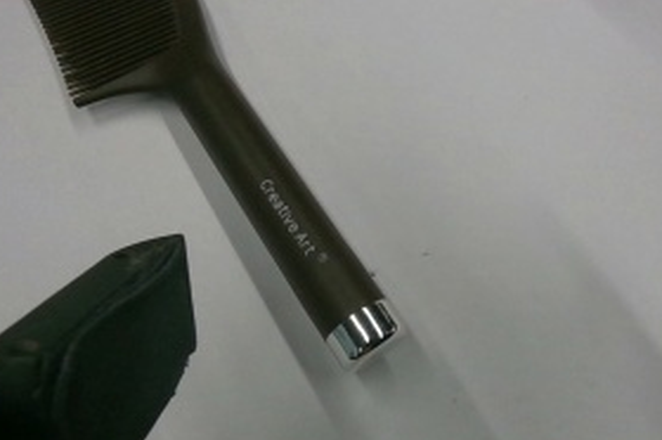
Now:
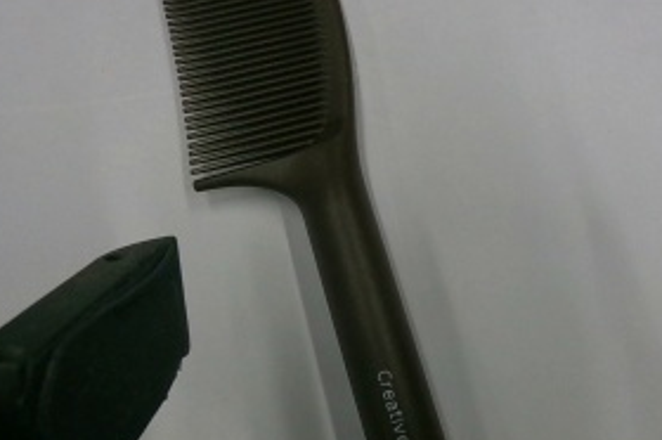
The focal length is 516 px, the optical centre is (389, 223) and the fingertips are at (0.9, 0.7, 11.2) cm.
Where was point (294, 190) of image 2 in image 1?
[164, 85]
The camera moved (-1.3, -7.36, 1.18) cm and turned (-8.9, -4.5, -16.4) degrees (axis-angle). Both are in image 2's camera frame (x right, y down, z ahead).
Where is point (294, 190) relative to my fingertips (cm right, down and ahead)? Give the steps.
In image 1: (164, 85)
Lens distortion: small
With the camera's turn undone = (164, 85) rotated by (8.9, 4.5, 16.4) degrees = (258, -55)
Parallax in y = -55 - 190 = -245 px
Pixels from centre = -55 - 223 = -278 px
Depth = (focal length * move down - pixels from centre * move ahead) / parallax = (516 * (-7.36) - (-278) * 1.18) / (-245) = (-3797.76 - (-328.04)) / (-245) = -3469.72 / (-245) = 14.2 cm
Right of the camera = (x - centre x) * depth / focal length = (294 - 389) * 14.2 / 516 = -2.6 cm
Down from the camera = (y - centre y) * depth / focal length = (190 - 223) * 14.2 / 516 = -0.9 cm
Offset = (right, down, depth) - fingertips = (-2.6, -0.9, 14.2) - (0.9, 0.7, 11.2) = (-3.5, -1.6, 3.0) cm
If I closed now, would that point be between the fingertips? no
